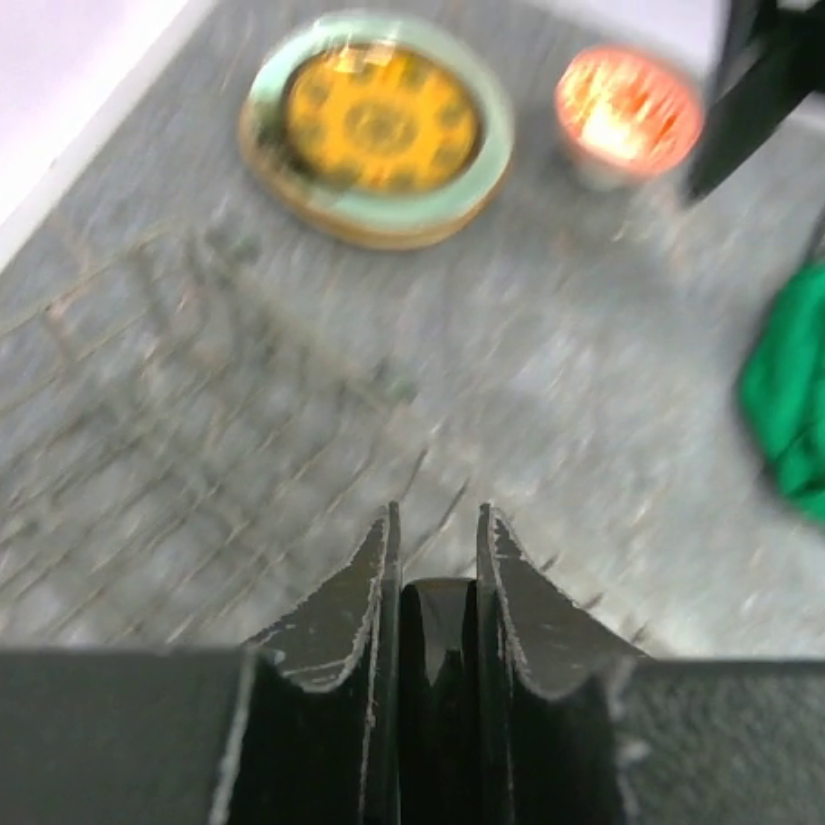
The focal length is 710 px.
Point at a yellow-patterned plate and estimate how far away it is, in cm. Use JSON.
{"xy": [376, 121], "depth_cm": 53.3}
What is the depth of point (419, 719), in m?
0.11
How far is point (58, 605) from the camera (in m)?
0.39
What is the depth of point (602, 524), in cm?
47.1
